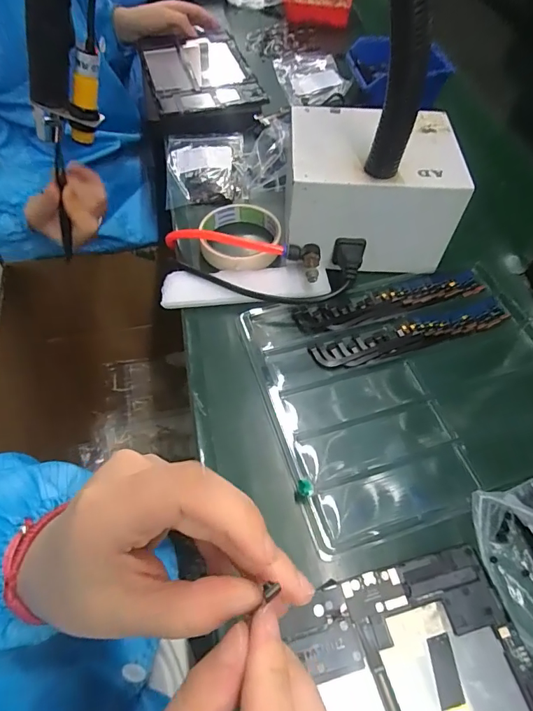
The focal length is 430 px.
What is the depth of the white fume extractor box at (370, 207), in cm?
43.3
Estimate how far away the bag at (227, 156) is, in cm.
53.5
